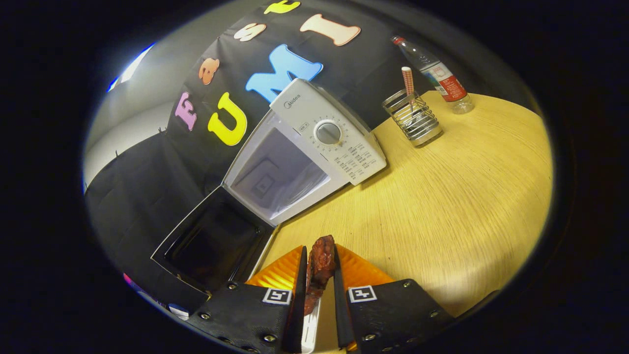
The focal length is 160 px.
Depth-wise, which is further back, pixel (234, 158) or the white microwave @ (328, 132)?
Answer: Pixel (234, 158).
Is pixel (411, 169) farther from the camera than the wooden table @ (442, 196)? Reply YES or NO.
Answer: YES.
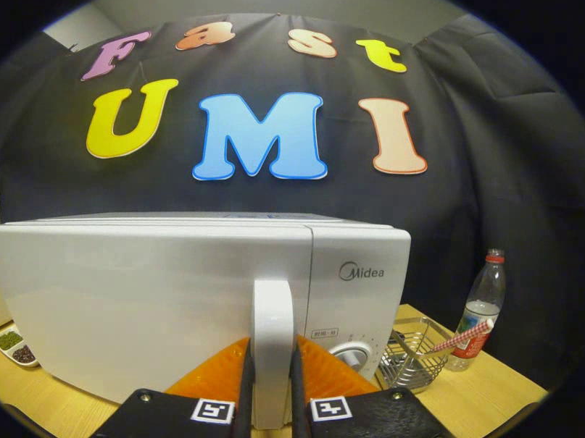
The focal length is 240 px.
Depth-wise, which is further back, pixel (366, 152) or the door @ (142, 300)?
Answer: Pixel (366, 152).
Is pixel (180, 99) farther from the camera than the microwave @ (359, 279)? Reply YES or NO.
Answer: YES.
